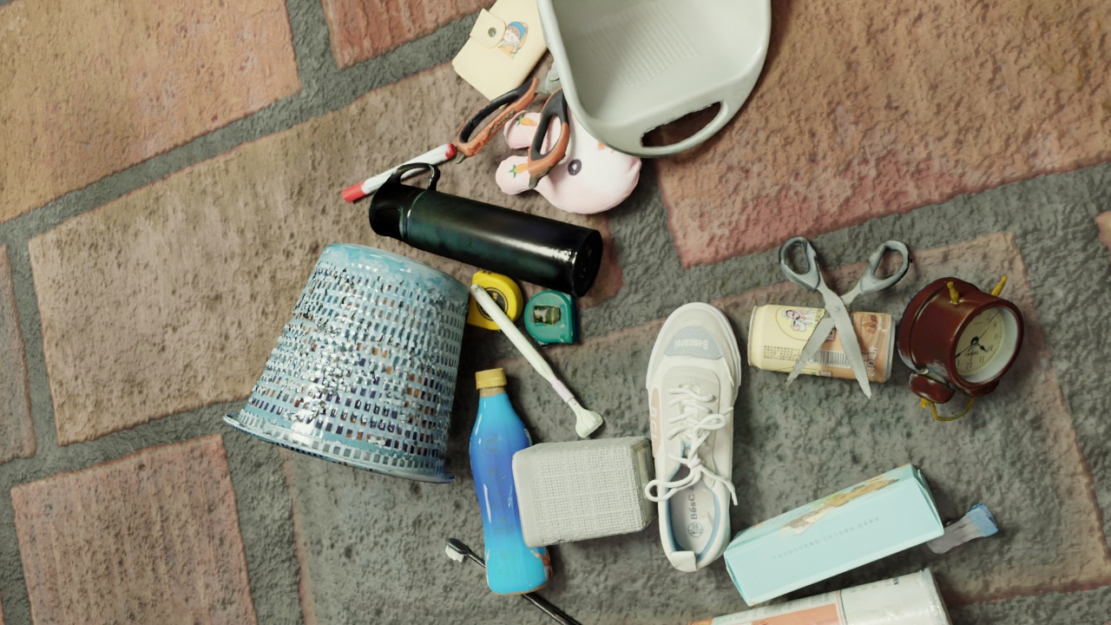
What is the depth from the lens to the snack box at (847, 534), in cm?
67.7
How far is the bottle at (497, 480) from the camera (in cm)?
79.7
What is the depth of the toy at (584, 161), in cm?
78.4
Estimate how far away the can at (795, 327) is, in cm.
68.9
